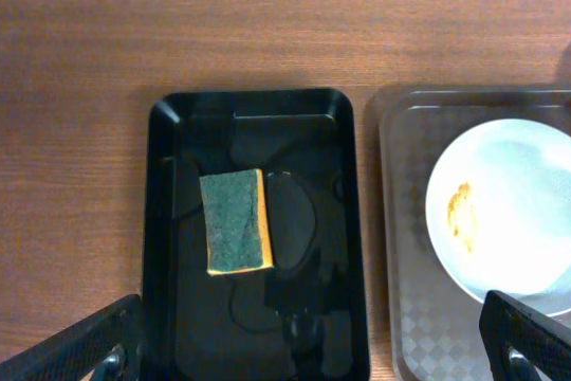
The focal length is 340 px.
* **sponge (x, y):** column 238, row 221
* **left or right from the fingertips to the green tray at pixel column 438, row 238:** not visible
* **pixel of the black tray:** column 178, row 116
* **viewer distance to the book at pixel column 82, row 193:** not visible
